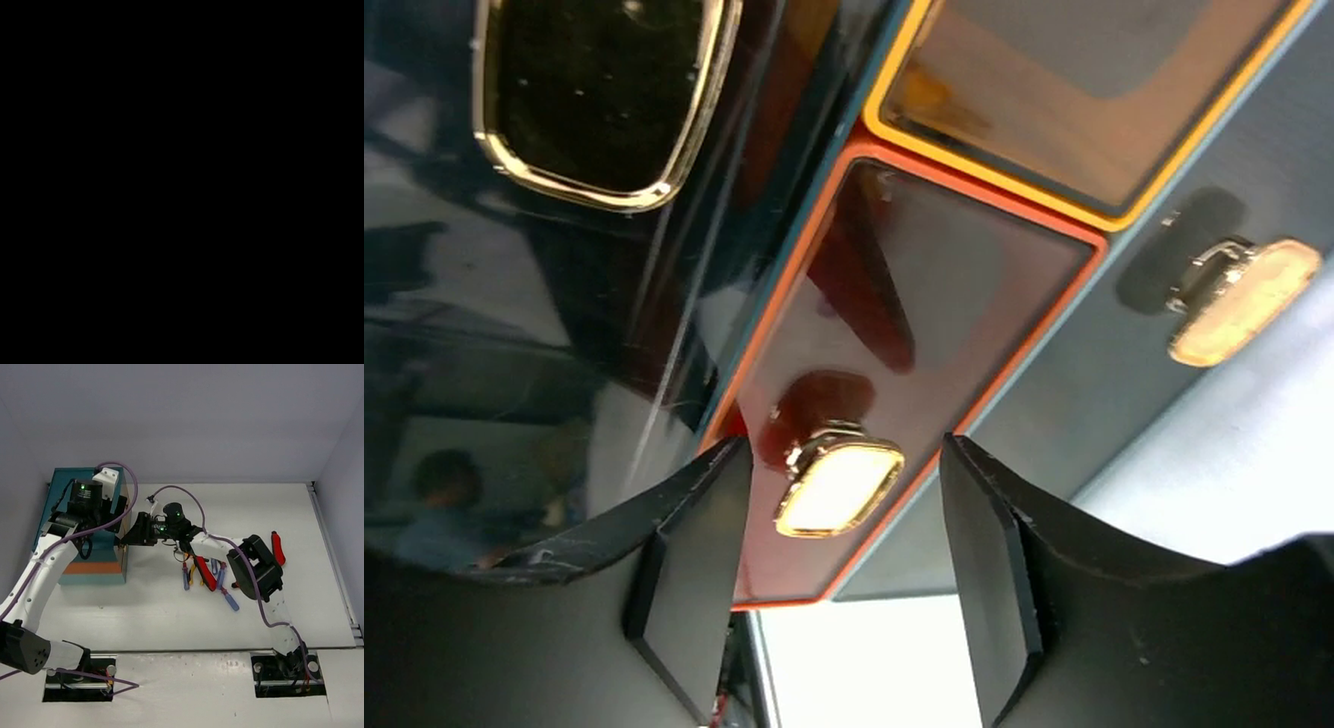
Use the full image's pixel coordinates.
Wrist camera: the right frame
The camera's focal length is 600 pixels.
The estimated depth of the brass knob seen at (836, 482) from the camera is 157 mm.
